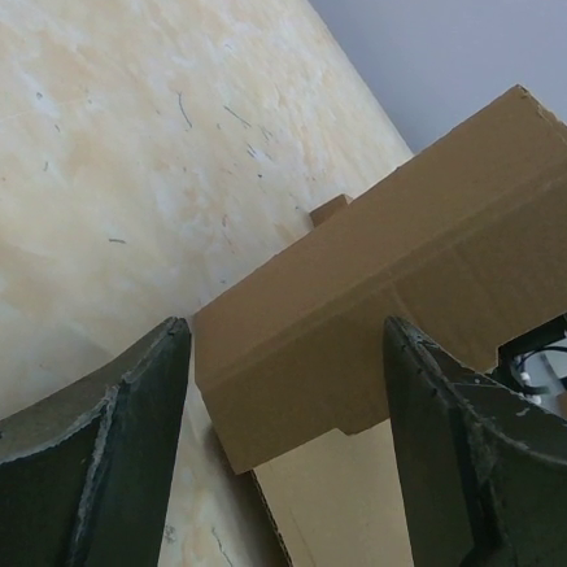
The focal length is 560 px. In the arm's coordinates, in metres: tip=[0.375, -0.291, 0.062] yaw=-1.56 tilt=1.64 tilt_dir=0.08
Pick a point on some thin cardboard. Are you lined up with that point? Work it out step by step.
Thin cardboard: at (475, 245)
Where the gripper would land if lowered straight down: (160, 398)
Gap right in the picture: about 0.015 m
Gap up in the picture: about 0.008 m
Picture right, in the arm's axes = (cos(yaw), sin(yaw)) = (cos(-1.56), sin(-1.56)) = (0.011, -1.000)
Picture up, in the arm's axes = (-sin(yaw), cos(yaw)) = (1.000, 0.011)
Move = gap right * picture right + gap up * picture up = 0.015 * (0.011, -1.000) + 0.008 * (1.000, 0.011) = (0.008, -0.015) m
Target = tip + move = (0.375, -0.291) + (0.008, -0.015) = (0.383, -0.306) m
Length of the move = sqrt(0.008^2 + (-0.015)^2) = 0.017 m
Lined up (within 0.02 m)? 0.017 < 0.02, so yes
